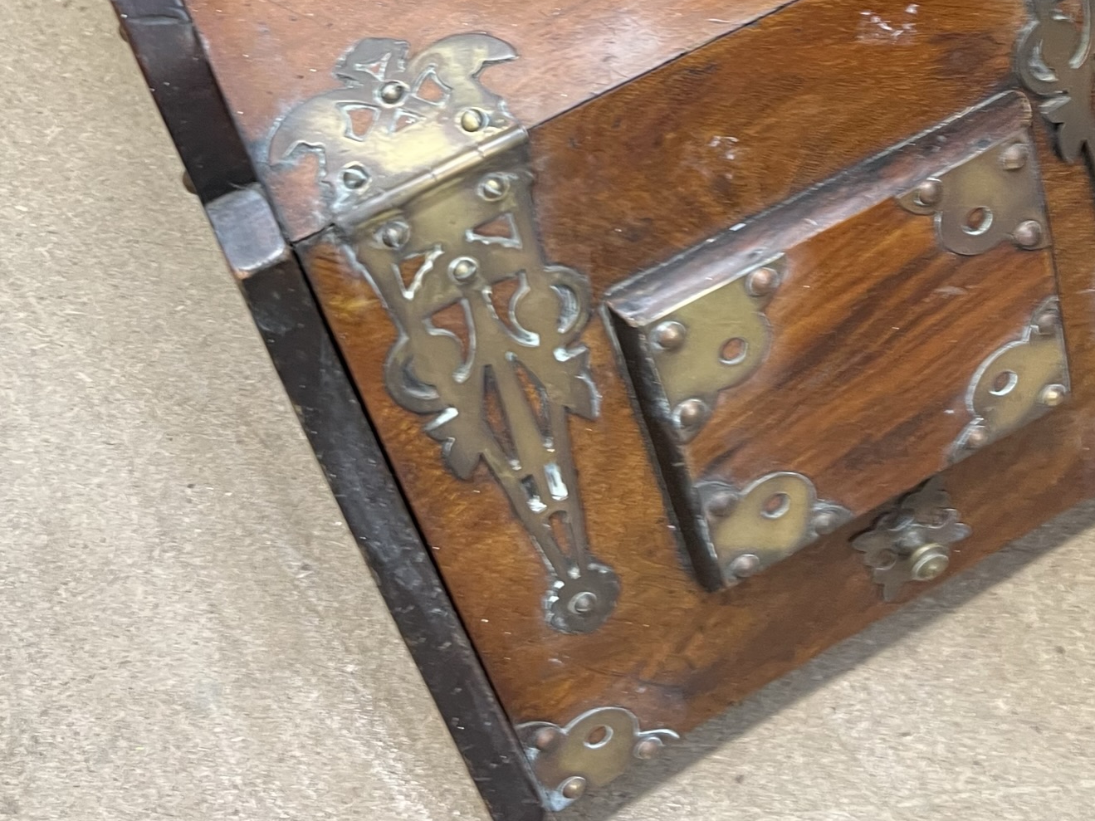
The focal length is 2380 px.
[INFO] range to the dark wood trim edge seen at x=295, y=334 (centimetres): 68
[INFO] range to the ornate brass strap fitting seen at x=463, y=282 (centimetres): 69
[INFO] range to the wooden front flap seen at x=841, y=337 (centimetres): 73
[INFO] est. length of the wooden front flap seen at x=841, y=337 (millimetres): 150
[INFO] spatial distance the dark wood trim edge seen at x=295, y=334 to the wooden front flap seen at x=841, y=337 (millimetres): 167
